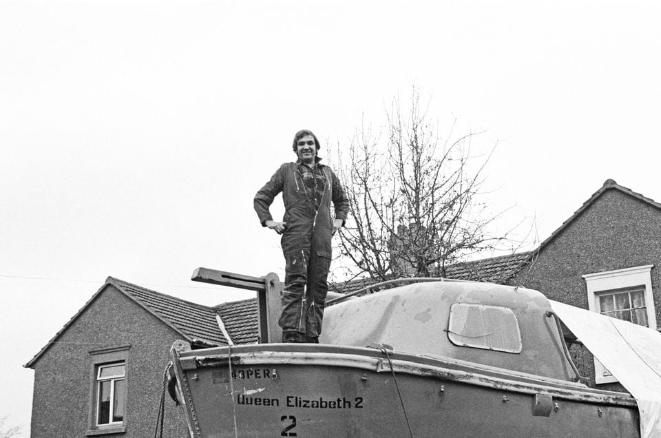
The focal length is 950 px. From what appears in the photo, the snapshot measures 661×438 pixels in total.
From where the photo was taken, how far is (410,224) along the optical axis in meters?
18.9

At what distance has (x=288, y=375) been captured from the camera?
7645 millimetres

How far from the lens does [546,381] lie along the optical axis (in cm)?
869

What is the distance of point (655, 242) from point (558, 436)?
11.7 meters

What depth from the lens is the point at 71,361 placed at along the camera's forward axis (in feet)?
77.7

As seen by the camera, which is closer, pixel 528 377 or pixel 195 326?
pixel 528 377

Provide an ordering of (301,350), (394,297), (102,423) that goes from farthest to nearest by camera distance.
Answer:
(102,423)
(394,297)
(301,350)

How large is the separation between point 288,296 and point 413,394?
4.98 ft

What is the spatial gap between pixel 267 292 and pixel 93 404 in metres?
15.4

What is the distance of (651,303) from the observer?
18797mm

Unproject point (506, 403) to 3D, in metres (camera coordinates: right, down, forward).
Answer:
(1.51, 1.59, 8.20)

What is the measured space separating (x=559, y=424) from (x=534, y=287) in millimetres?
11994

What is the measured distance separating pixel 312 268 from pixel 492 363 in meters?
1.86

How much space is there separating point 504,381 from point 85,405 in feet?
55.6

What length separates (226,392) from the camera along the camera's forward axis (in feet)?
25.9

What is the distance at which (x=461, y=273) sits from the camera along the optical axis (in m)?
19.8

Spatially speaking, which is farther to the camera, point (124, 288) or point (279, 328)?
point (124, 288)

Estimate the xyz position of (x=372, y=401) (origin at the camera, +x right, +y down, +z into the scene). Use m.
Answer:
(0.34, 1.46, 7.63)

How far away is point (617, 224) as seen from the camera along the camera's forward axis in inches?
777

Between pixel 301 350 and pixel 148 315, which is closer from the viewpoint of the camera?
pixel 301 350

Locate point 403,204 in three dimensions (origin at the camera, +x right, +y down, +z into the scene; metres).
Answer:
(1.46, -0.28, 19.17)

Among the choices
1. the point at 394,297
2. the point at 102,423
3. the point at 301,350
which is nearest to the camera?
the point at 301,350

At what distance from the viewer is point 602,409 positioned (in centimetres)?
905
